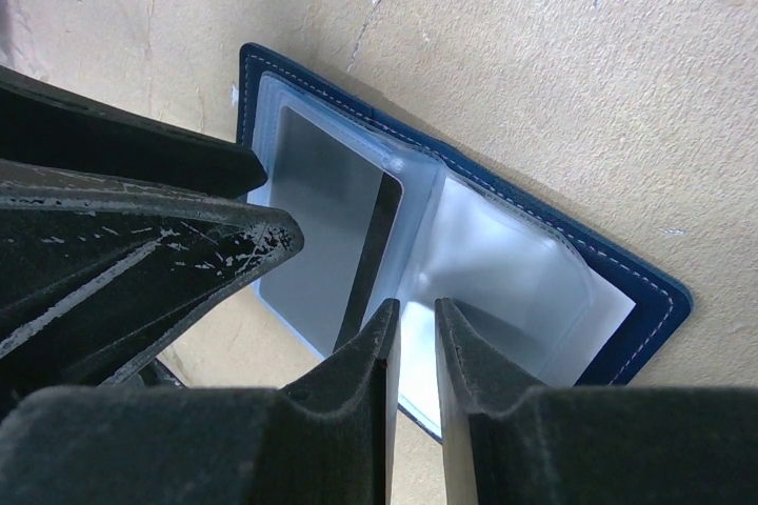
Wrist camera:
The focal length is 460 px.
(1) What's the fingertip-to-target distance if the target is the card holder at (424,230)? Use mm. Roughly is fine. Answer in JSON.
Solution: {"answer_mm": 27}
